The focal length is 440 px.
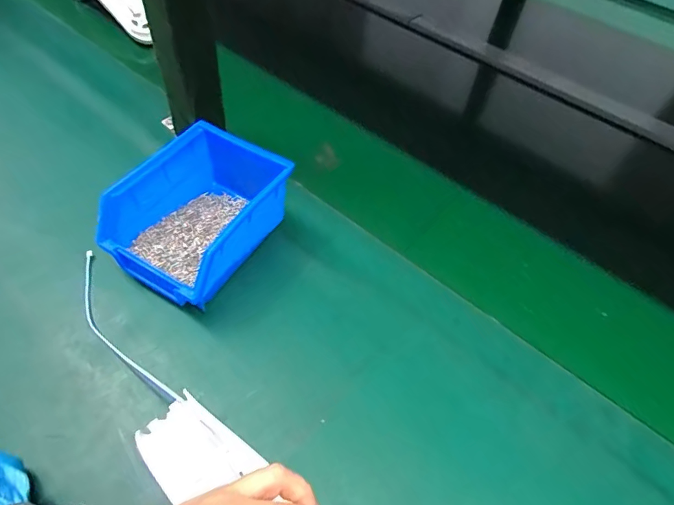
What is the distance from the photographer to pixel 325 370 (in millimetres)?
348

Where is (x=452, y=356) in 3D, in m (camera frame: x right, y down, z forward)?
(0.095, 0.086, 0.361)

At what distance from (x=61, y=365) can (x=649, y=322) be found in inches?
19.45

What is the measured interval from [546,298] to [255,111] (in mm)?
365

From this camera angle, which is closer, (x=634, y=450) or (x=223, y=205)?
(x=634, y=450)

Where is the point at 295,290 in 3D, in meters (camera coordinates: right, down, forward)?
(-0.037, 0.033, 0.386)

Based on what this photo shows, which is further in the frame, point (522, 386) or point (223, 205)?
point (223, 205)

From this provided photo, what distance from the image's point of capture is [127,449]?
0.998ft

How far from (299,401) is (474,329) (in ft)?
0.523

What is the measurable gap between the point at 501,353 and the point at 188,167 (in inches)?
12.77

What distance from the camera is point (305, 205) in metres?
0.446

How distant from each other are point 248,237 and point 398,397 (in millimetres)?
183

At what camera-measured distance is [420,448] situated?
0.320 m

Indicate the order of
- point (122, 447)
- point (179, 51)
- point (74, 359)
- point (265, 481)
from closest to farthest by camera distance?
point (265, 481) → point (122, 447) → point (74, 359) → point (179, 51)

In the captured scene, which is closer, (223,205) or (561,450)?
(561,450)

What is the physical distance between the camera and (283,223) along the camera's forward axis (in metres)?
0.431

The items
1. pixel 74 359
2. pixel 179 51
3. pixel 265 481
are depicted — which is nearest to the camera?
pixel 265 481

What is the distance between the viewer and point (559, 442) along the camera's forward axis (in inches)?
12.88

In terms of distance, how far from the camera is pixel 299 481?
224 mm

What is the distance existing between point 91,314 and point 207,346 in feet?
0.325

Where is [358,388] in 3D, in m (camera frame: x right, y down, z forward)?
(0.016, 0.106, 0.342)

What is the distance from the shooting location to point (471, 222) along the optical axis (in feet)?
1.524

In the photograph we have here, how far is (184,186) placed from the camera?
1.360 feet
